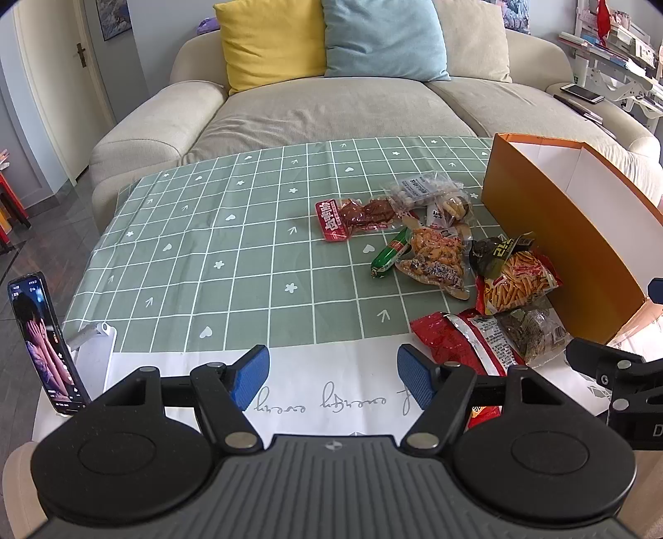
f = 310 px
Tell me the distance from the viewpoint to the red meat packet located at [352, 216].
0.39 m

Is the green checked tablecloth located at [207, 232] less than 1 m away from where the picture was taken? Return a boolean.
True

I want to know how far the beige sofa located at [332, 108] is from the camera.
0.70 m

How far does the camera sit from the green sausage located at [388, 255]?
0.34 m

